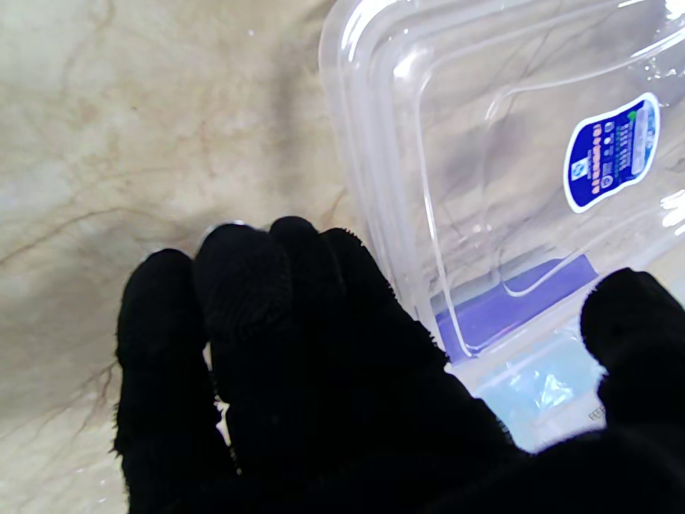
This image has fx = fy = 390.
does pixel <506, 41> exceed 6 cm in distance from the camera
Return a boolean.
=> True
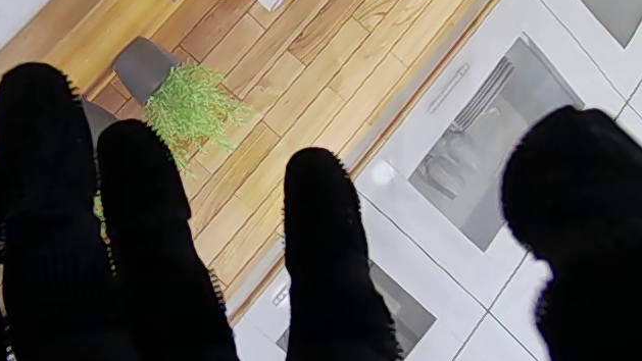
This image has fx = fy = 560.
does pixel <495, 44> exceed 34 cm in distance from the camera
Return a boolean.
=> True
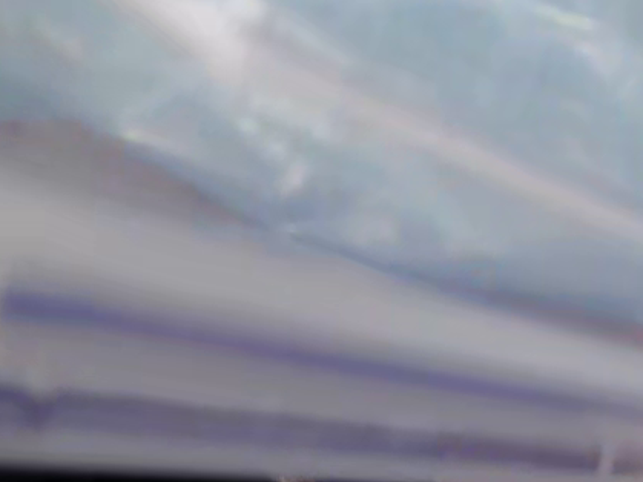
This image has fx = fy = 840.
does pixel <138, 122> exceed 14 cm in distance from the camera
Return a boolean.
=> False
